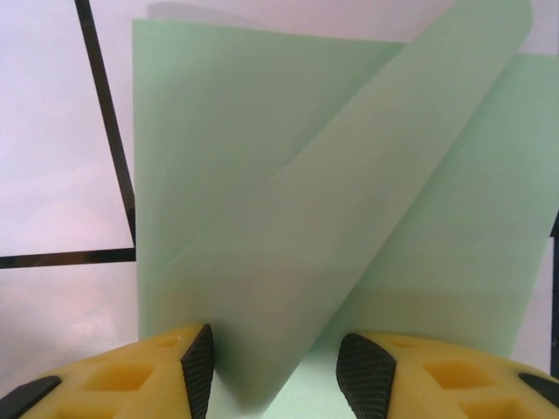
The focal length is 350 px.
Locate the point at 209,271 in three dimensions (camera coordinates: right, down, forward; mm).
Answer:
(-17, 14, 82)

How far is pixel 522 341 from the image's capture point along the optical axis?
0.233 feet

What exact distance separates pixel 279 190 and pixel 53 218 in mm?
60

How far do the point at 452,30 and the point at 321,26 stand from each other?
0.076 feet

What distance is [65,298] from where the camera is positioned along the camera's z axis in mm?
94

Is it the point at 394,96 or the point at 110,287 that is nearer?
the point at 394,96

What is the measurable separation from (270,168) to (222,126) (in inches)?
0.53

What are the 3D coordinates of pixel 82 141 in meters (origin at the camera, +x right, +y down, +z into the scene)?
(-0.046, -0.017, 0.081)

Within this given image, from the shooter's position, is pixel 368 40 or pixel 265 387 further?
pixel 265 387

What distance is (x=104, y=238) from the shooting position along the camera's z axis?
0.09 meters

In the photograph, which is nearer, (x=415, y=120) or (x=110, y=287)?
(x=415, y=120)

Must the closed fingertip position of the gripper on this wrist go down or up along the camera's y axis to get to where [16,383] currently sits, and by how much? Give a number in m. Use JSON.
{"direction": "down", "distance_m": 0.019}

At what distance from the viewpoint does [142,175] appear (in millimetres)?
80

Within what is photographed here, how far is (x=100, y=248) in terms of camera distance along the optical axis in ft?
0.29

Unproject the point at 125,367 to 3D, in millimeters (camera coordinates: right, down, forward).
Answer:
(-32, 32, 70)

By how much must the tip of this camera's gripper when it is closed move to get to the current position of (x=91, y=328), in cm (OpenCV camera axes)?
(-5.4, -0.2, 0.2)

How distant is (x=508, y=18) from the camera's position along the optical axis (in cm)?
5.9

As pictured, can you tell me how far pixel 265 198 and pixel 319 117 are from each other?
2.1 cm

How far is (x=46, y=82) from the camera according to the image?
7.9 cm

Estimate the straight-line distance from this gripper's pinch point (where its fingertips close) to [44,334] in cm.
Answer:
7.1

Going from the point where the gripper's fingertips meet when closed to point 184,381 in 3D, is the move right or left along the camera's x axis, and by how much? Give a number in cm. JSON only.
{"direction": "left", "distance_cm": 2.2}

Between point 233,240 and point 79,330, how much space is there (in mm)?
55

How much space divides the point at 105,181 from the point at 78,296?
0.04m

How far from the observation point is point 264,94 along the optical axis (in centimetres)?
7.0

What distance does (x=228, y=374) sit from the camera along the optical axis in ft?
0.28
